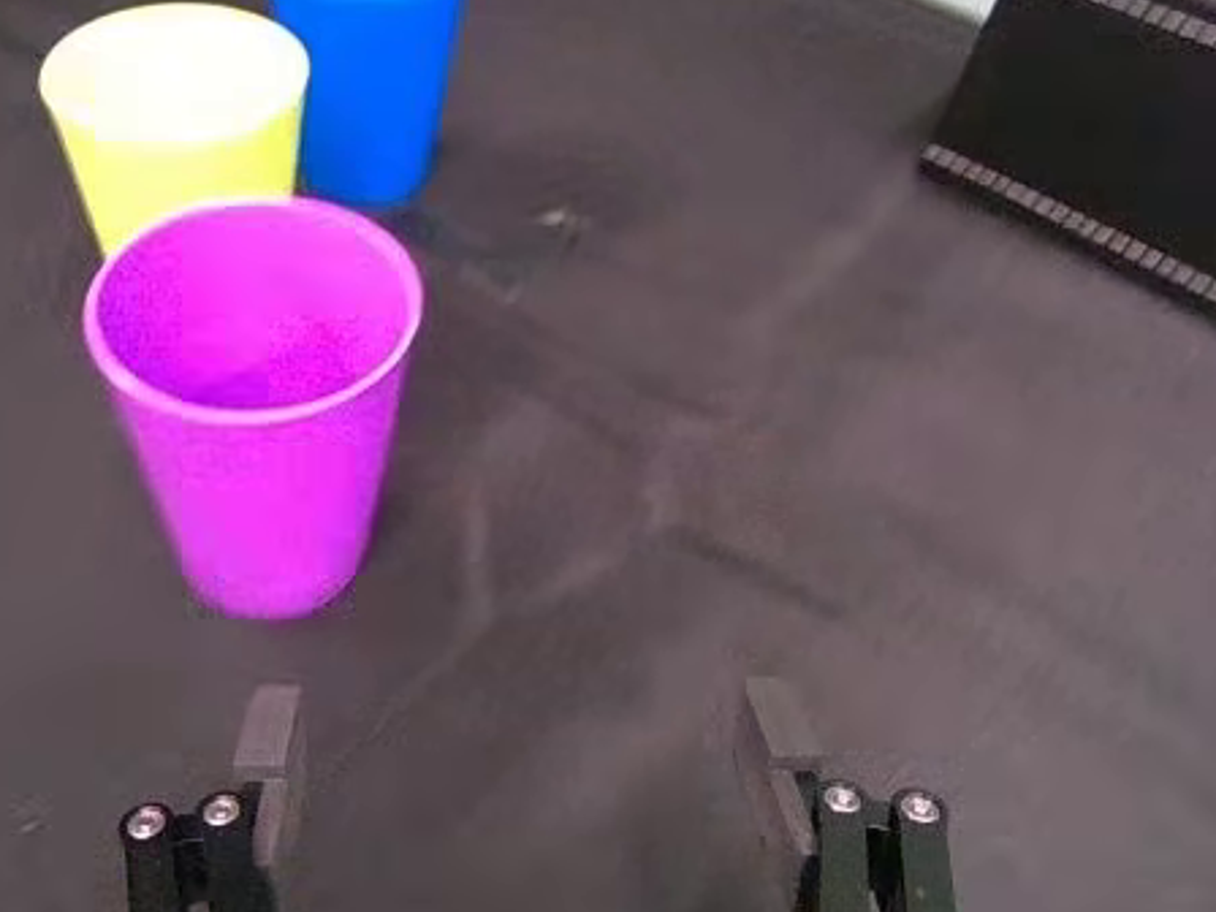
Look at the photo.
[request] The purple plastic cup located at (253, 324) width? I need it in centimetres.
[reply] Approx. 6.0 cm.
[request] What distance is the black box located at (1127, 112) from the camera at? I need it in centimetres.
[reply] Approx. 34.5 cm.
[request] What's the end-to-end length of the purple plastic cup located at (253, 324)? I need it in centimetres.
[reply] Approx. 9.1 cm.
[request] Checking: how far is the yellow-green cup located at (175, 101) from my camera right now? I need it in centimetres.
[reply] Approx. 28.9 cm.
